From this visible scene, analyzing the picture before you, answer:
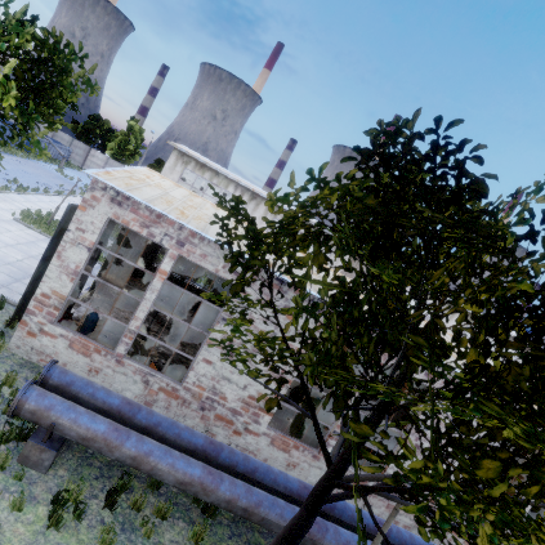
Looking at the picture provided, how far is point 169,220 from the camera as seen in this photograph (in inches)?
403

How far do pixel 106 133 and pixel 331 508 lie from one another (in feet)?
225

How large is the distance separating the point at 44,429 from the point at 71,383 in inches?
38.0

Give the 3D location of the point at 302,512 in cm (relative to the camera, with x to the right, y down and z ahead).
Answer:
(42, 356, 633)

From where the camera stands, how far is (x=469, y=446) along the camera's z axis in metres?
6.27

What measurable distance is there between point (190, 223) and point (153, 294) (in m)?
2.06

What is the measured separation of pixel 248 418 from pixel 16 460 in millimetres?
5659

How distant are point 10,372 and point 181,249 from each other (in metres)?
4.78

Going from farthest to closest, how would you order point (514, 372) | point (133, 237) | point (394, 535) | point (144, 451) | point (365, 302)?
point (133, 237) → point (394, 535) → point (144, 451) → point (365, 302) → point (514, 372)

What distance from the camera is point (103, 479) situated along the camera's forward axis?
8.19 meters

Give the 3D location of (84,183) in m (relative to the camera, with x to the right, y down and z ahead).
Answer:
(-22.84, -10.81, 48.17)

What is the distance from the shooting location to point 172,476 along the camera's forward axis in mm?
7778

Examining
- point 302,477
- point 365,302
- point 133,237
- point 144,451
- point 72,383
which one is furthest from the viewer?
point 133,237

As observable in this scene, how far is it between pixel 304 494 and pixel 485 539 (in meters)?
6.56

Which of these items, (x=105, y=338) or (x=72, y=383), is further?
(x=105, y=338)

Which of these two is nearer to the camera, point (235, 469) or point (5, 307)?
point (235, 469)

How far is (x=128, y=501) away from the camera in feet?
26.2

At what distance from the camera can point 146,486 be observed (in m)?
8.61

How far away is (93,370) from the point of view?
10649mm

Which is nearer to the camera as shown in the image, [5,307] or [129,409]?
[129,409]

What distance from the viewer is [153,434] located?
28.5ft

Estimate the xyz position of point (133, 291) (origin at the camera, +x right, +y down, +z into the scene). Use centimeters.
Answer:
(-683, 91, 1975)

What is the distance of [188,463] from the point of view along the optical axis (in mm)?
7985
